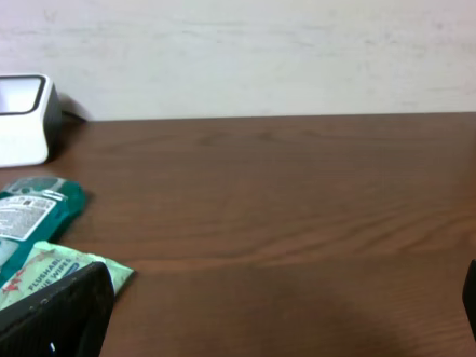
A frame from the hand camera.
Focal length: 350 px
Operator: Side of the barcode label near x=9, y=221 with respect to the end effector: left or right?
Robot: Left
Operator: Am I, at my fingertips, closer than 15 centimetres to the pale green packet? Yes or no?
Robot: No
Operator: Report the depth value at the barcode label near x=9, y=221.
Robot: Approx. 30.3 centimetres
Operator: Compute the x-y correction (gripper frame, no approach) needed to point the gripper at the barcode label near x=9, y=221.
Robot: 24.1 centimetres to the left / 9.8 centimetres down
